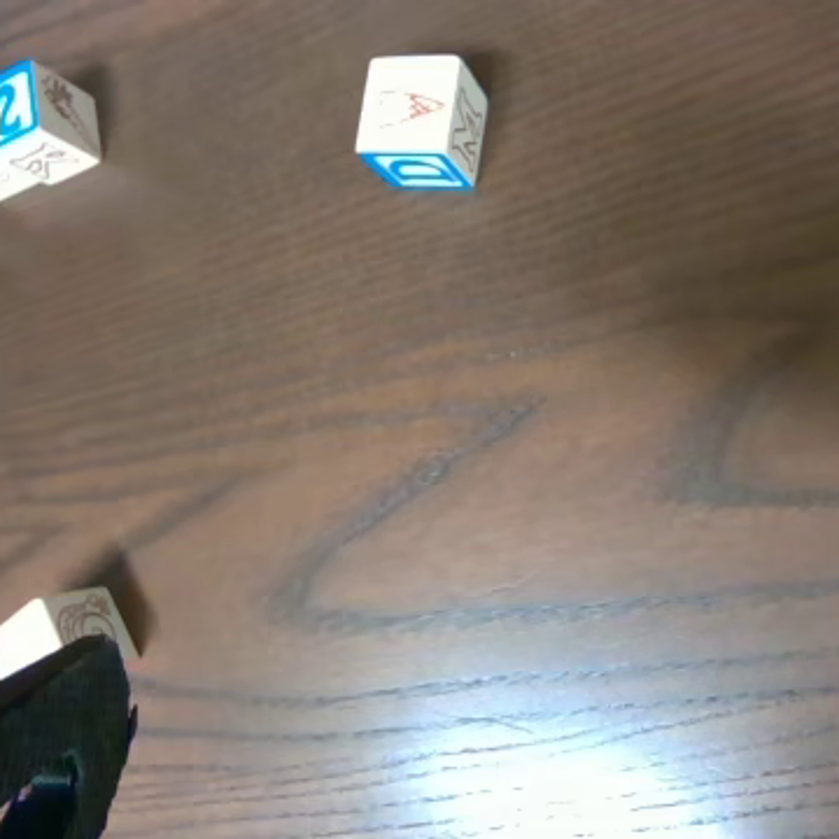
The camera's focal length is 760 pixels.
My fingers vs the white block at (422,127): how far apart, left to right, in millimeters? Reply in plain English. 19 mm to the left, approximately.
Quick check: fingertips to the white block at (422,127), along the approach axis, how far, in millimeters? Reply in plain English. The white block at (422,127) is 166 mm ahead.
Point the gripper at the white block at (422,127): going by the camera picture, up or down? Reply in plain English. Needs to go up.
